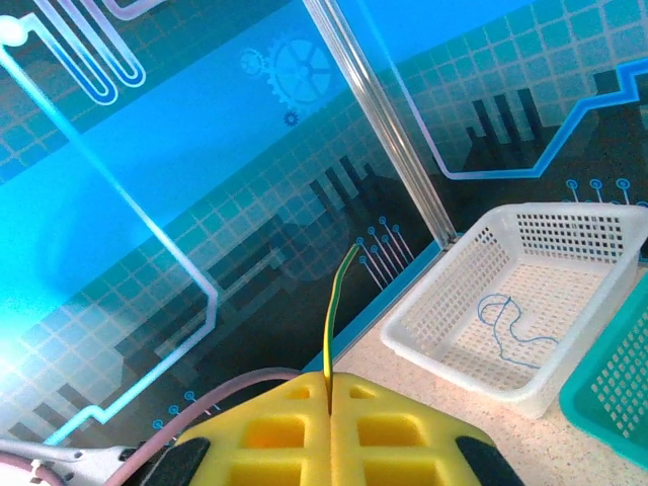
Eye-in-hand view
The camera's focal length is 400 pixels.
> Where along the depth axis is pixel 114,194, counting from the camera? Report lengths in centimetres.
65.3 centimetres.
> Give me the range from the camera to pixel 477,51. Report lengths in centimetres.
Close to 59.9 centimetres.
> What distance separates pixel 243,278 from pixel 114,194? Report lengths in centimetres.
Just about 26.8 centimetres.
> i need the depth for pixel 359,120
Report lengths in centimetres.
About 84.0 centimetres from the camera.
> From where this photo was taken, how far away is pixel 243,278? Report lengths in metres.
Somewhere near 0.770 metres.
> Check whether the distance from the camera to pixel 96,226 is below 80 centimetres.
yes
